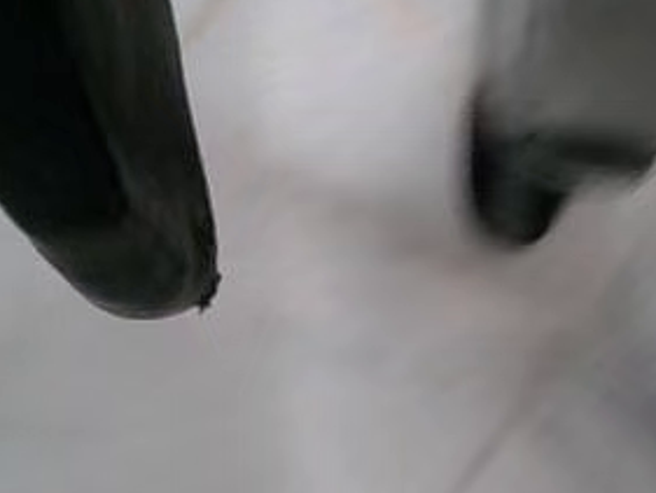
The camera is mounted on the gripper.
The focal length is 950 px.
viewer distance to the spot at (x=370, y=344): 57.1 centimetres
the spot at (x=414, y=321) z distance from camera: 56.9 centimetres
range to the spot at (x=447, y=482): 56.5 centimetres
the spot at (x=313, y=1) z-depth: 58.3 centimetres
